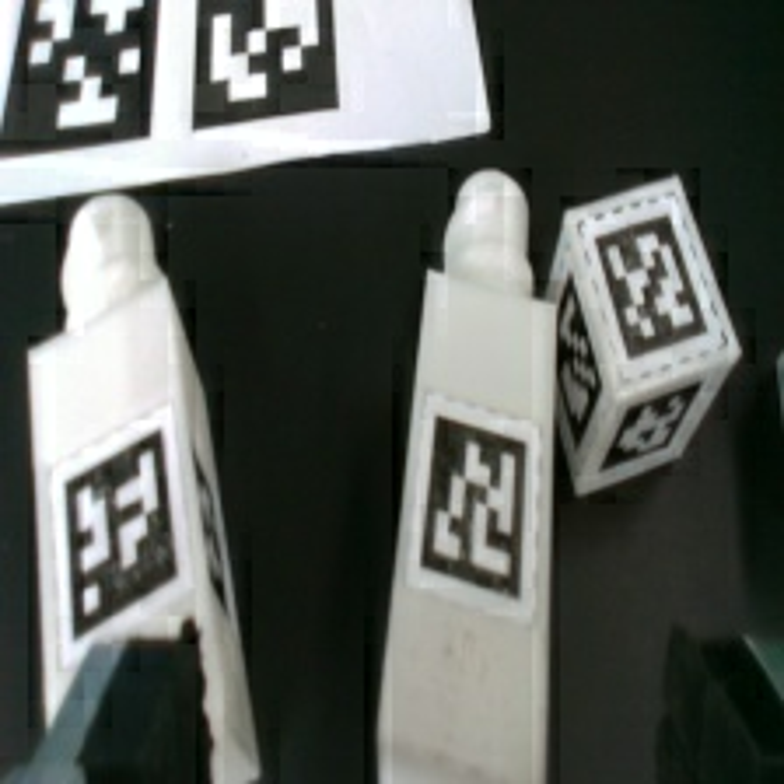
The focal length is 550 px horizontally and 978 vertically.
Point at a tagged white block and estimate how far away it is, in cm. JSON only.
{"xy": [463, 698], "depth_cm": 10.2}
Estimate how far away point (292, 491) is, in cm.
14.5
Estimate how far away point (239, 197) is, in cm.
17.3
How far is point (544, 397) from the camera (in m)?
0.121
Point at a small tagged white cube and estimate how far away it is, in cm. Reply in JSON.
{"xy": [645, 337], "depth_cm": 12.6}
